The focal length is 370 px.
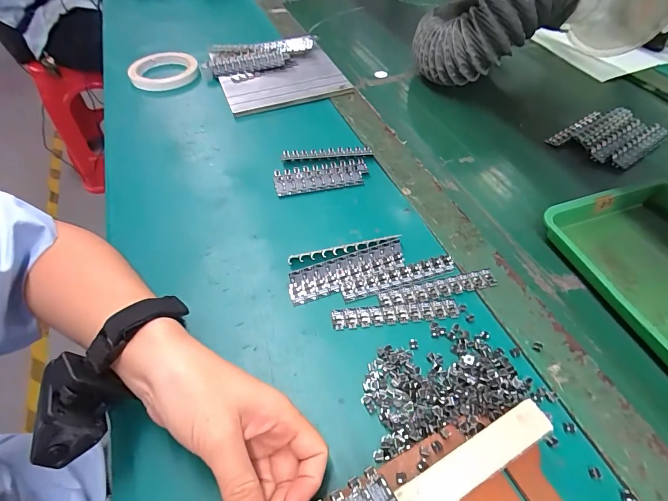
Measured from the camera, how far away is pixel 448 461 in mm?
214

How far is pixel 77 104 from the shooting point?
4.937 ft

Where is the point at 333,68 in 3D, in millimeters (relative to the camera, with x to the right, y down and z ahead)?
(-1, -281, 570)

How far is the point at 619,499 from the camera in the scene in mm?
231

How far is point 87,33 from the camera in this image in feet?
3.572

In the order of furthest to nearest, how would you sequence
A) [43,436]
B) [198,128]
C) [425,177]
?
[198,128] > [425,177] > [43,436]

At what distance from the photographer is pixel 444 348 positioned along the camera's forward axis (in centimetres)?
29.4

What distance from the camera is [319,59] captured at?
59.1cm

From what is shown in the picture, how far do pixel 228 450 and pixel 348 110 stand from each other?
44.2 centimetres

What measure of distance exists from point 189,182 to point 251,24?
557 mm

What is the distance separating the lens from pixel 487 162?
17.81 inches

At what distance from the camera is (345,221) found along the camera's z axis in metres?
0.385

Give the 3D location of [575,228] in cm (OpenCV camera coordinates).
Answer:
(24.9, -2.3, 37.6)

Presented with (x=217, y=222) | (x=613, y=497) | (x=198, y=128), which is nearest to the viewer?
(x=613, y=497)

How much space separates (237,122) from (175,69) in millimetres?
190

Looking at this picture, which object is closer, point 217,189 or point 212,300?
point 212,300

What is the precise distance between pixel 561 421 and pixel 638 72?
1.975 feet

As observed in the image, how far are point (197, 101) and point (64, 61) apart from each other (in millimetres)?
975

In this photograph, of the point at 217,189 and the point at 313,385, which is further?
the point at 217,189

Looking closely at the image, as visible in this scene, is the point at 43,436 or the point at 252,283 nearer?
the point at 43,436

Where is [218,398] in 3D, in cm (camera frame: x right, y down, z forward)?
(-6.3, 8.1, 20.5)

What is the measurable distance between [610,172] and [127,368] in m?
0.532

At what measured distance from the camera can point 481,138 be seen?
1.563 ft
